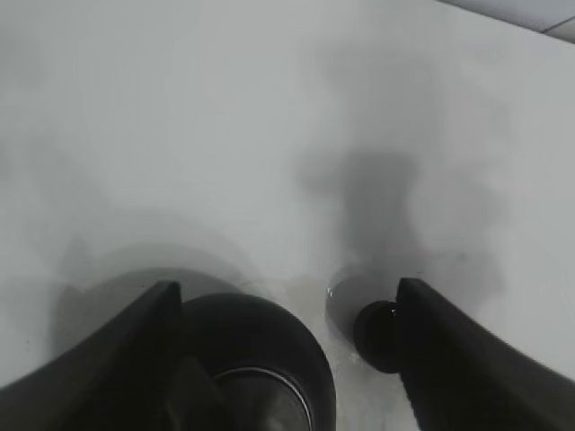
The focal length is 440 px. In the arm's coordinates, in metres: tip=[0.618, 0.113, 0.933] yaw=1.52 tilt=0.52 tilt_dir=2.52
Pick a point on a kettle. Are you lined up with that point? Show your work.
Kettle: pixel (261, 360)
Spot straight below the gripper: (189, 254)
Offset right in the picture ≈ 0.033 m
Offset up in the picture ≈ -0.054 m
Picture right, in the arm's axes = (cos(yaw), sin(yaw)) = (cos(1.52), sin(1.52)) = (0.051, 0.999)
Picture up, in the arm's axes = (-sin(yaw), cos(yaw)) = (-0.999, 0.051)
Move = offset right × picture right + offset up × picture up = 0.033 × (0.051, 0.999) + (-0.054) × (-0.999, 0.051) = (0.056, 0.030) m
Goal = tip + move = (0.618, 0.113) + (0.056, 0.030) = (0.674, 0.143) m
Distance to move = √(0.056² + 0.030²) = 0.064 m
Lined up (within 0.02 m)? 0.064 ≥ 0.02, so no
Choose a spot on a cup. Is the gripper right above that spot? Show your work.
Cup: pixel (377, 337)
Spot straight below the gripper: (189, 254)
Offset right in the picture ≈ 0.148 m
Offset up in the picture ≈ -0.064 m
Picture right, in the arm's axes = (cos(yaw), sin(yaw)) = (cos(1.52), sin(1.52)) = (0.051, 0.999)
Picture up, in the arm's axes = (-sin(yaw), cos(yaw)) = (-0.999, 0.051)
Move = offset right × picture right + offset up × picture up = 0.148 × (0.051, 0.999) + (-0.064) × (-0.999, 0.051) = (0.071, 0.145) m
Goal = tip + move = (0.618, 0.113) + (0.071, 0.145) = (0.689, 0.258) m
Distance to move = √(0.071² + 0.145²) = 0.161 m
Lined up (within 0.02 m)? 0.161 ≥ 0.02, so no
